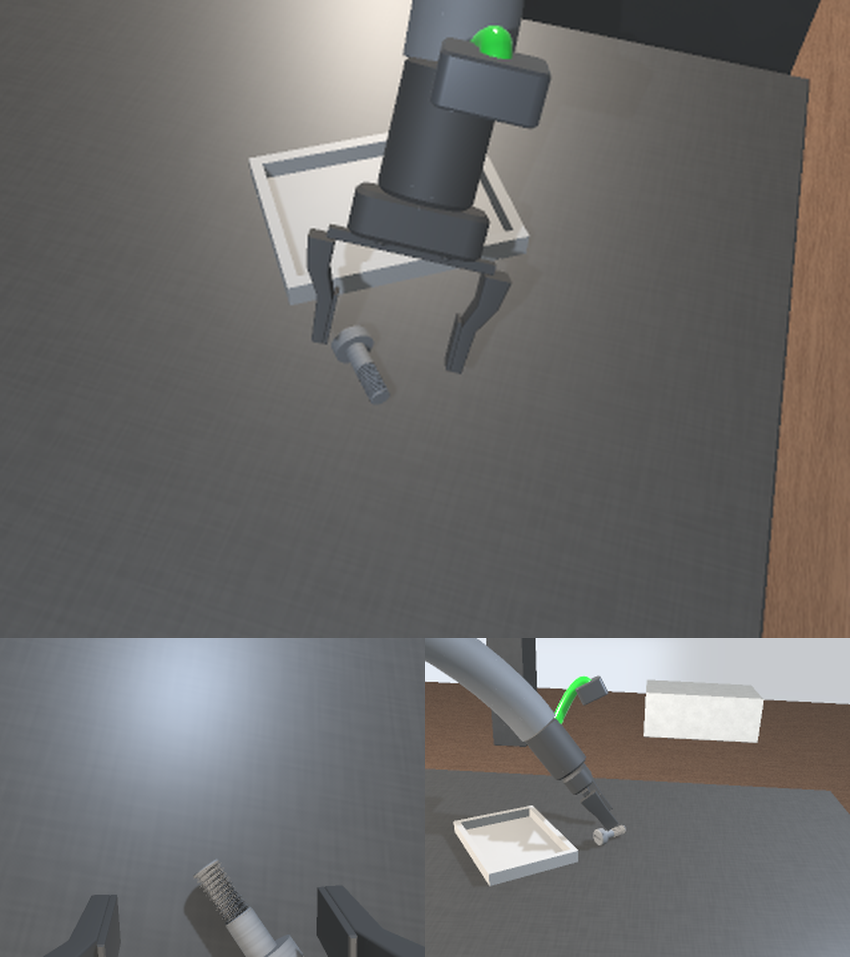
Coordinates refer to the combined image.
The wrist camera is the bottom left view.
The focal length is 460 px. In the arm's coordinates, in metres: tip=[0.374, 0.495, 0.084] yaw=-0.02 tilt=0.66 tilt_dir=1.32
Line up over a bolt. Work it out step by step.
Bolt: pixel (251, 935)
Spot straight below the gripper: (201, 924)
Error right in the picture ≈ 0.014 m
Error up in the picture ≈ -0.006 m
Picture right, in the arm's axes = (cos(yaw), sin(yaw)) = (cos(-0.02), sin(-0.02)) = (1.000, -0.020)
Picture up, in the arm's axes = (-sin(yaw), cos(yaw)) = (0.020, 1.000)
Move = error right × picture right + error up × picture up = 0.014 × (1.000, -0.020) + (-0.006) × (0.020, 1.000) = (0.014, -0.006) m
Target = tip + move = (0.374, 0.495) + (0.014, -0.006) = (0.388, 0.489) m
Distance to move = √(0.014² + (-0.006)²) = 0.015 m
Lined up before moving (within 0.02 m)? 0.015 < 0.02, so yes
